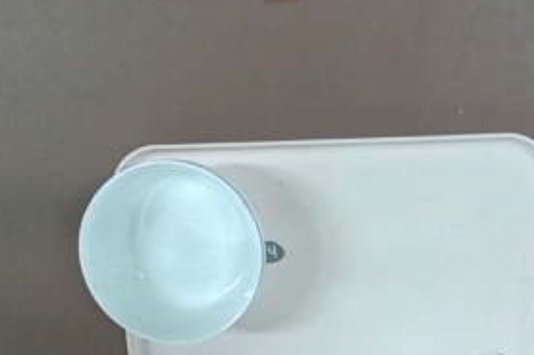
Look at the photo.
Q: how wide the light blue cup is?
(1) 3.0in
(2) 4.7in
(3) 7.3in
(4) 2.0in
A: (2)
